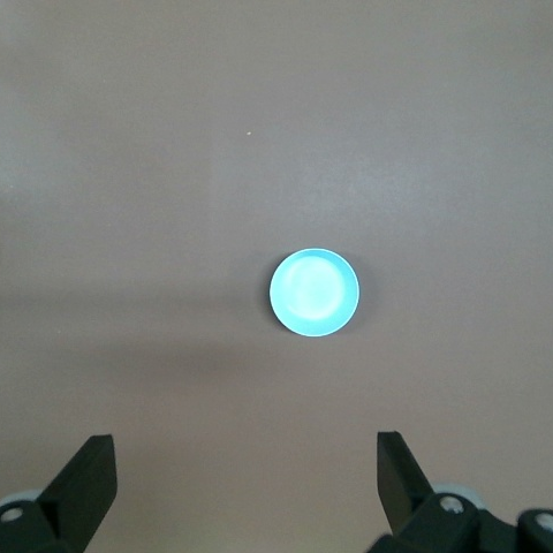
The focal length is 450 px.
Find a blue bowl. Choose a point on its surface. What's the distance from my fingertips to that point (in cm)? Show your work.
Where the fingertips would meet: at (246, 440), depth ≈ 16.4 cm
Blue bowl: at (315, 288), depth ≈ 63.8 cm
Forward = object depth - fingertip depth = 63.8 - 16.4 = 47.4 cm
Right of the fingertips ≈ 6.7 cm
Down from the fingertips ≈ -4.5 cm
Total distance = √(forward² + right² + down²) = √(47.4² + 6.7² + (-4.5)²) = 48.1 cm
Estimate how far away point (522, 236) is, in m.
0.64
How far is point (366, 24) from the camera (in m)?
0.61
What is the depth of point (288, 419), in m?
0.67
